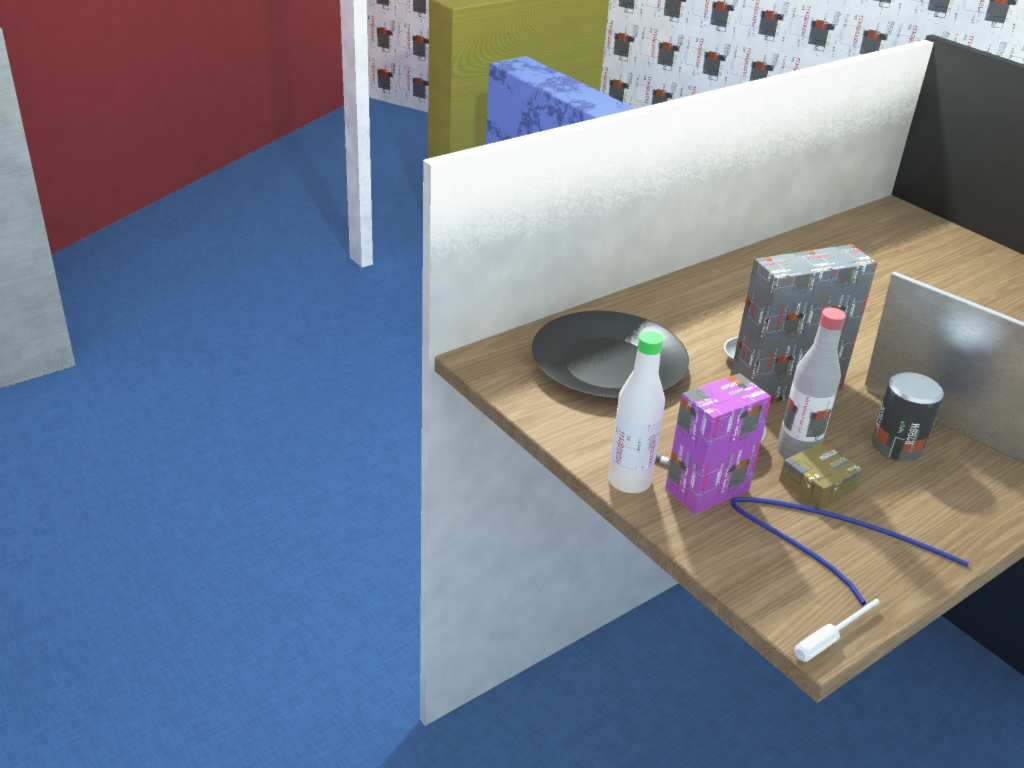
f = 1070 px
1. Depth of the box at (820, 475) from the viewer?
Around 144 cm.
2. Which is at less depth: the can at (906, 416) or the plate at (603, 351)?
The can.
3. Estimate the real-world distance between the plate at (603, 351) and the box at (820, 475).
Around 43 cm.
